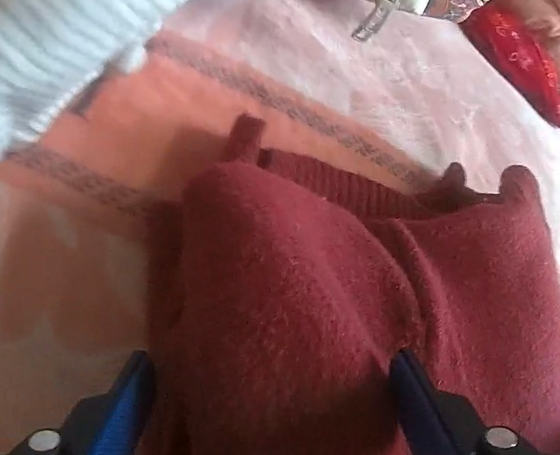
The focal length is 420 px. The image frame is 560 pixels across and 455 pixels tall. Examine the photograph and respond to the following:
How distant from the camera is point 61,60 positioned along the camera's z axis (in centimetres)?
11.7

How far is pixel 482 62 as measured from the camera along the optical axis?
1.643 ft

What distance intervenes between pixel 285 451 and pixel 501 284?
5.55 inches

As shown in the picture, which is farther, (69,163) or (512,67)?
(512,67)

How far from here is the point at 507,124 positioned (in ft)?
1.465

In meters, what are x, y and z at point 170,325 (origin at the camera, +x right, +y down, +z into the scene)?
(-0.046, 0.040, 0.168)

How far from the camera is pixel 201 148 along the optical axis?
0.215 m

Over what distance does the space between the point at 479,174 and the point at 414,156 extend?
9.2cm

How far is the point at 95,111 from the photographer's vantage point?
196mm

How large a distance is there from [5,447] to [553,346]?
25.5cm

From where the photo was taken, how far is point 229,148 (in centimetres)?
21.7

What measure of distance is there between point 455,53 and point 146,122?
0.411 meters

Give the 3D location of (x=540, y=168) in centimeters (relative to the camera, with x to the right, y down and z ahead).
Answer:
(31.7, -7.4, 44.3)

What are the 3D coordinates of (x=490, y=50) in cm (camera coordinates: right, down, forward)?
(30.2, -25.5, 51.4)

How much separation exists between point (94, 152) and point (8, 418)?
125 millimetres

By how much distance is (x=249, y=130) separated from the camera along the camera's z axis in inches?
8.72

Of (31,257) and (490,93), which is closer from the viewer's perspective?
(31,257)

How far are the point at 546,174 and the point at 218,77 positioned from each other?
421mm

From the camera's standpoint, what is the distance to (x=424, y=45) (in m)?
0.417

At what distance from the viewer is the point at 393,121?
0.304 meters

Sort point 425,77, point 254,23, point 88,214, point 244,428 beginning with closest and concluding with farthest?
point 244,428, point 88,214, point 254,23, point 425,77

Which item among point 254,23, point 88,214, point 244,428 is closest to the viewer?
point 244,428

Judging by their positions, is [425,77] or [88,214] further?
[425,77]
